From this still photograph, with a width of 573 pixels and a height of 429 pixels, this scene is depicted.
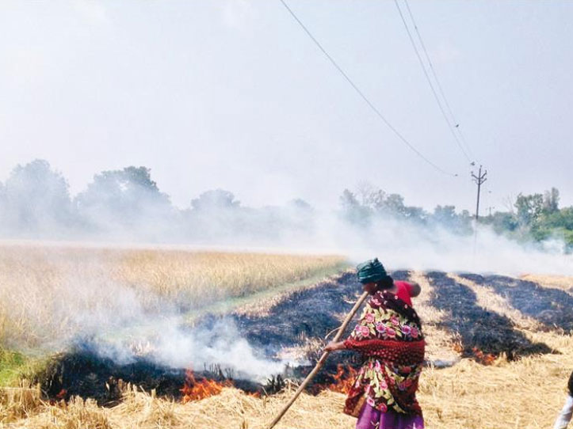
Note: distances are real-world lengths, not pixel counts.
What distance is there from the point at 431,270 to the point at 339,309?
20.9 metres

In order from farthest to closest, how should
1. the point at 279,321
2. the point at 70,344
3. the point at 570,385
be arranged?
1. the point at 279,321
2. the point at 70,344
3. the point at 570,385

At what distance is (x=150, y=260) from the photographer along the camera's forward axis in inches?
620

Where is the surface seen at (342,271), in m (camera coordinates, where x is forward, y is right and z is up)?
(26.41, 3.25, -3.28)

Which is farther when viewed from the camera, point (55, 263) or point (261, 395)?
point (55, 263)

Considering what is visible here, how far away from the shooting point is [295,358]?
291 inches

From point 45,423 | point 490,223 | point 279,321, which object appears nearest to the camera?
point 45,423

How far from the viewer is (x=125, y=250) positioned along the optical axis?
66.3 ft

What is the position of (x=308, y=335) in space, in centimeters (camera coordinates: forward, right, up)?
(893, 43, -237)

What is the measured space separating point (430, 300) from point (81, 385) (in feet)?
39.5

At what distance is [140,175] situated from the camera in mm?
45737

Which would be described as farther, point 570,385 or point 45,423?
point 45,423

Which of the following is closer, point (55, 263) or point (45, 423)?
point (45, 423)

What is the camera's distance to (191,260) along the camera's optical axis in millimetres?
17029

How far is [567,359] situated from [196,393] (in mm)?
6163

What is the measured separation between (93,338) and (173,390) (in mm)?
2603

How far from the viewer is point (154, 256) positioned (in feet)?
57.9

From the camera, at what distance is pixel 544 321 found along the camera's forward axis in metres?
11.6

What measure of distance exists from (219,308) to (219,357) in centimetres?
484

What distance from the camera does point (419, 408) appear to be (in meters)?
3.40

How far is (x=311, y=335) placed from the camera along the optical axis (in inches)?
352

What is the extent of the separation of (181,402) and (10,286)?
164 inches

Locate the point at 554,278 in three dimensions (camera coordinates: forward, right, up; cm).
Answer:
(3000, 1751, -418)
